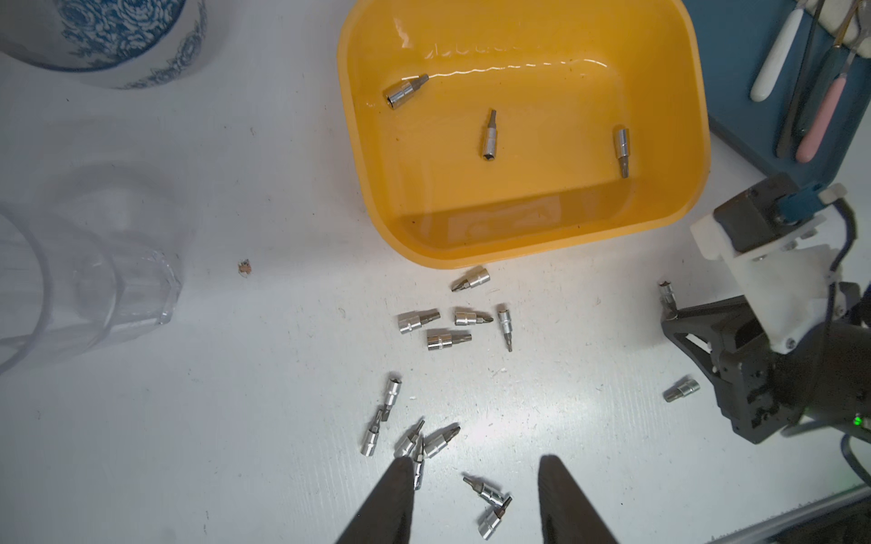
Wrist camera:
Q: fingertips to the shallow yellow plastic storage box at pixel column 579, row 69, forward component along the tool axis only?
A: 10.0 in
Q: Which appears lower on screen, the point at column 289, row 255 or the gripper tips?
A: The gripper tips
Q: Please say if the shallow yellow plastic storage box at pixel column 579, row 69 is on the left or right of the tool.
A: Right
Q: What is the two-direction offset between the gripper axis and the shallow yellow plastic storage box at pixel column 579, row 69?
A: Right: 4.5 in, up: 4.8 in
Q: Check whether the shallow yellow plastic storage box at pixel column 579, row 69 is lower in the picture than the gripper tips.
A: No
